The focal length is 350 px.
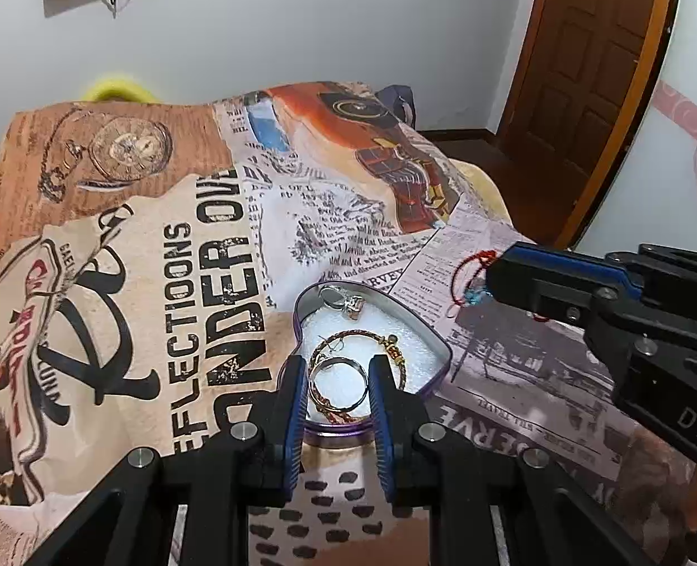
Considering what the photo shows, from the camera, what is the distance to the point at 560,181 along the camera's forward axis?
5.304 ft

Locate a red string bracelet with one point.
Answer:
(471,283)

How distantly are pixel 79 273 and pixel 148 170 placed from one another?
0.795 ft

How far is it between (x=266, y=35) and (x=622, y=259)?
1378 millimetres

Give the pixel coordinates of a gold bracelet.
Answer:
[384,340]

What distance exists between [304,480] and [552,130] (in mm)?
2059

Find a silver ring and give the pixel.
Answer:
(338,382)

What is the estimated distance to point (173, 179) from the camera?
39.4 centimetres

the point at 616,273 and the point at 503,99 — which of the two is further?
the point at 503,99

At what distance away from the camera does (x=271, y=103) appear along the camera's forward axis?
60.3 centimetres

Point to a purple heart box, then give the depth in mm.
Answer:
(443, 353), 193 mm

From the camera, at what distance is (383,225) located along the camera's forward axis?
1.085 feet

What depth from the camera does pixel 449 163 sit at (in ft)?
1.608

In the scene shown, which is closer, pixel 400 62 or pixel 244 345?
pixel 244 345

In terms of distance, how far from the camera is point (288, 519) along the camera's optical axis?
14.3 cm

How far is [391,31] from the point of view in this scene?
4.069ft

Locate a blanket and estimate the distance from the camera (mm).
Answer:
[172, 283], 232 mm

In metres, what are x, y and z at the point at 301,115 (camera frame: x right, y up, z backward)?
(-0.084, 0.301, -0.563)

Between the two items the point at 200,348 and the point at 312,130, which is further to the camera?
the point at 312,130

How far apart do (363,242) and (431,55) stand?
1629 millimetres

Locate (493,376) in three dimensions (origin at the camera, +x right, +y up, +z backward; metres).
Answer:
(0.098, -0.063, -0.213)

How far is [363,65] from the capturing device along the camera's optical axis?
1.325 meters
